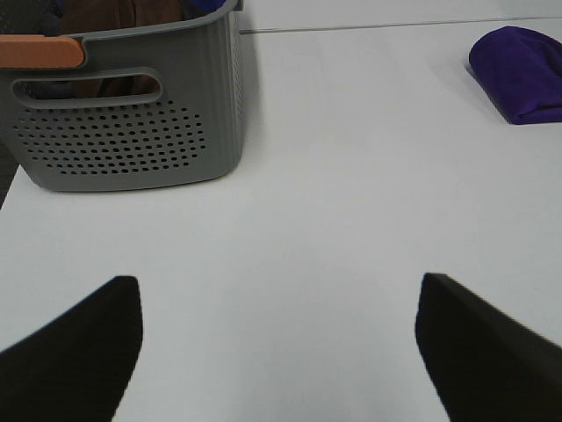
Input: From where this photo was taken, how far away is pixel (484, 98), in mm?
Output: 580 mm.
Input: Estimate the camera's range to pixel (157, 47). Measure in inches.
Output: 13.5 in.
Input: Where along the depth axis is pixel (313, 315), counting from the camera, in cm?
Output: 37.8 cm.
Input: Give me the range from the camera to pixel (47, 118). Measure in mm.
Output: 385 mm.
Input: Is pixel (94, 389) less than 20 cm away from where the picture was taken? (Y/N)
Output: Y.
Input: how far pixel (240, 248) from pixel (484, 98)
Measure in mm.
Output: 391 mm.
